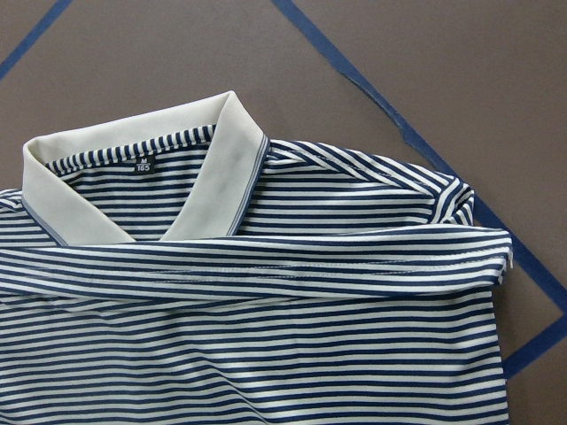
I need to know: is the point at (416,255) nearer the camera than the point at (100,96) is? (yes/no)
Yes.
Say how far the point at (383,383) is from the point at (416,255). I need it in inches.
3.2 inches.
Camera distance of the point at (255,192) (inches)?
10.6 inches.
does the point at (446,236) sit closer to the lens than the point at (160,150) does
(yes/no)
Yes.
